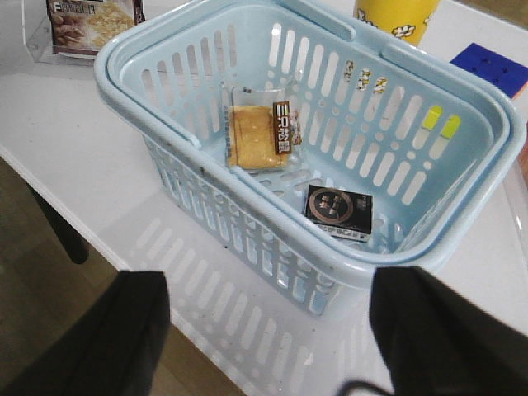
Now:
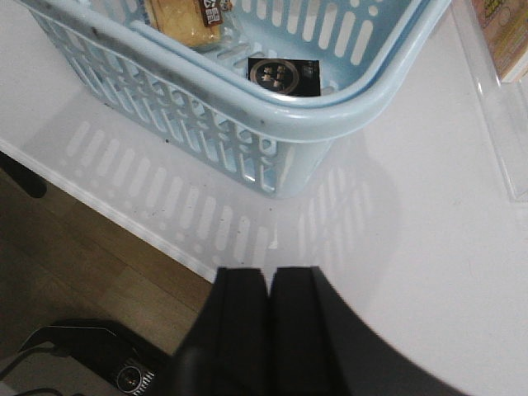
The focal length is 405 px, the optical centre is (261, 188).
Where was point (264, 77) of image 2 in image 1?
[321, 204]
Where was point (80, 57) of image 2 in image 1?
[171, 171]
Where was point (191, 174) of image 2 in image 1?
[243, 282]
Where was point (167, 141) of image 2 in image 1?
[225, 247]
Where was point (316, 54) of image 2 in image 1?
[369, 188]
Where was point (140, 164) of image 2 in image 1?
[199, 265]
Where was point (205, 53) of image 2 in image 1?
[270, 174]
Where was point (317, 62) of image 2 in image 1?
[370, 197]
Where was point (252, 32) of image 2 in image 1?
[313, 161]
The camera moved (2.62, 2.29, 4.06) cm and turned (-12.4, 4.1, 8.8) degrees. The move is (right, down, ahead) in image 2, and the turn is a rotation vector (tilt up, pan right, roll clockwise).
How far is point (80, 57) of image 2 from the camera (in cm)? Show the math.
Same point in image 1: (171, 171)
Lens distortion: small
Corrected for the turn = (171, 171) rotated by (12.4, -4.1, -8.8) degrees = (128, 97)
Shift in x = 128 − 80 = 48 px
Pixels from centre = 128 − 261 = -133 px
Depth = (focal length × move right − pixels from centre × move ahead) / shift = (405 × 2.62 − (-133) × 4.06) / 48 = (1061.1 − (-539.98)) / 48 = 1601.08 / 48 = 33.4 cm
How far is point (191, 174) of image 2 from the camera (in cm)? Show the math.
Same point in image 1: (243, 282)
Lens distortion: small
Corrected for the turn = (243, 282) rotated by (12.4, -4.1, -8.8) degrees = (222, 197)
Shift in x = 222 − 191 = 31 px
Pixels from centre = 222 − 261 = -39 px
Depth = (focal length × move right − pixels from centre × move ahead) / shift = (405 × 2.62 − (-39) × 4.06) / 31 = (1061.1 − (-158.34)) / 31 = 1219.44 / 31 = 39.3 cm
